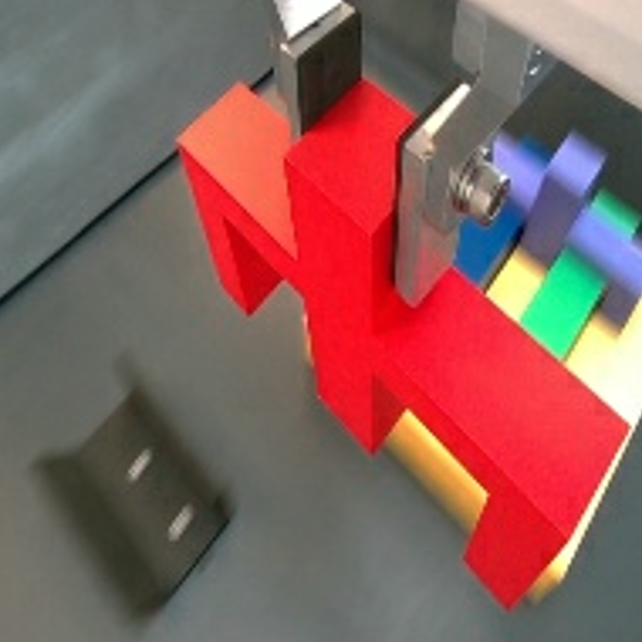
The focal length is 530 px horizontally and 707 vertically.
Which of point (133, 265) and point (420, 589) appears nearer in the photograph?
point (420, 589)

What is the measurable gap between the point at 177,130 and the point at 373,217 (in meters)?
0.48

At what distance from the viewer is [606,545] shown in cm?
38.8

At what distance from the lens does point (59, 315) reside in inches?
18.91

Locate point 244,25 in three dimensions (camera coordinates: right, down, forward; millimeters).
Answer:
(-84, -246, 591)

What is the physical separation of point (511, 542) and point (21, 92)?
20.18 inches

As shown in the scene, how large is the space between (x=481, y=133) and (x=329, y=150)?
43 mm

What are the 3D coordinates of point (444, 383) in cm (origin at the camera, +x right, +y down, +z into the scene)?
(3.4, 1.3, 14.4)

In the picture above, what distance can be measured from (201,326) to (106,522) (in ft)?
0.48

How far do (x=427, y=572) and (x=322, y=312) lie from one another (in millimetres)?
269

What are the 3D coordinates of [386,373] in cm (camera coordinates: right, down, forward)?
(2.0, 1.2, 15.6)

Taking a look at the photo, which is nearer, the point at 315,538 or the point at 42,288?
the point at 315,538

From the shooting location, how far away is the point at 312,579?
1.258 feet

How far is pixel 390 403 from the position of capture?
19.5cm

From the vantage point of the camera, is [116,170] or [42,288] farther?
[116,170]

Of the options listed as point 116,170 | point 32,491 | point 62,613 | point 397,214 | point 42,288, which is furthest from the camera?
point 116,170

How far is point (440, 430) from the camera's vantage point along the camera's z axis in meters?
0.15

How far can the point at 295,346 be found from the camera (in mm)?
464

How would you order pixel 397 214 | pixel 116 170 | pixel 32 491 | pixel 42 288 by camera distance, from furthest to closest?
pixel 116 170 > pixel 42 288 > pixel 32 491 > pixel 397 214

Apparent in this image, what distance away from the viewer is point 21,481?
41.8cm

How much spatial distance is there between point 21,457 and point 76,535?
0.10 metres

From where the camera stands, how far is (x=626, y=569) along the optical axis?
0.38 meters

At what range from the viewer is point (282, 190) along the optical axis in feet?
0.59
